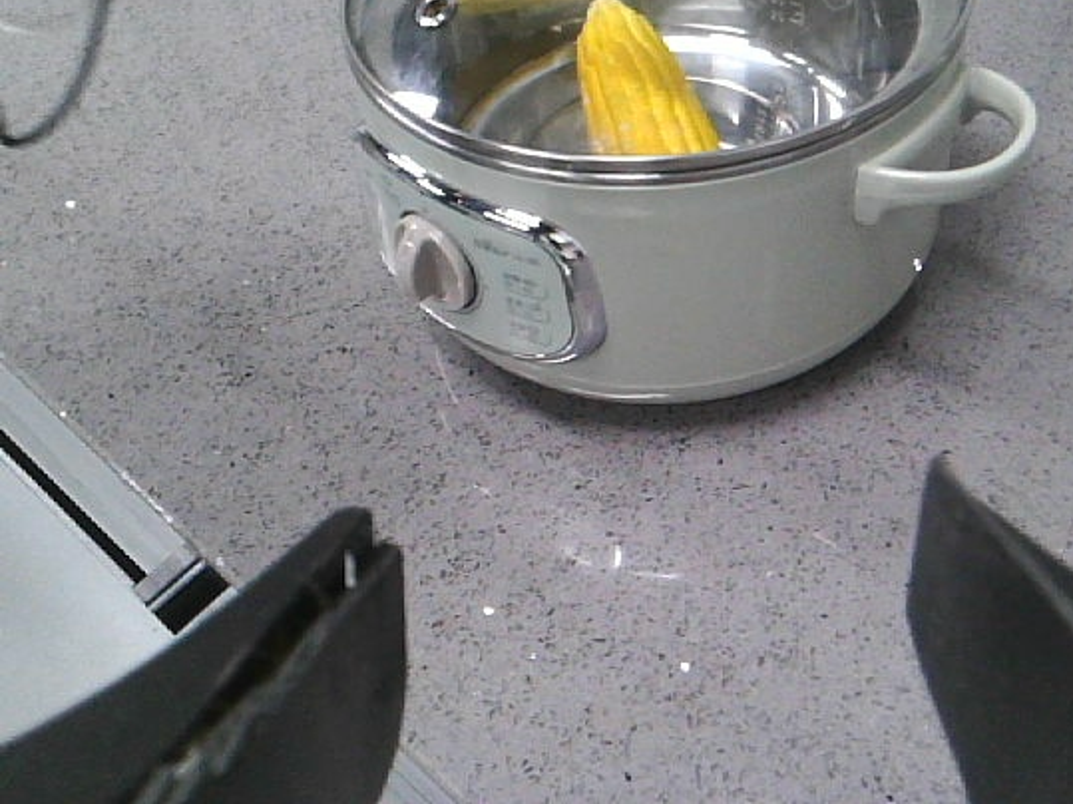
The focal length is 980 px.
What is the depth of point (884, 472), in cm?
38.6
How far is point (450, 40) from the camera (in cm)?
42.0
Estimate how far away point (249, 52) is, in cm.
62.0
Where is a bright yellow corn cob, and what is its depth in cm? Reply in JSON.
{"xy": [643, 108], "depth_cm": 40.3}
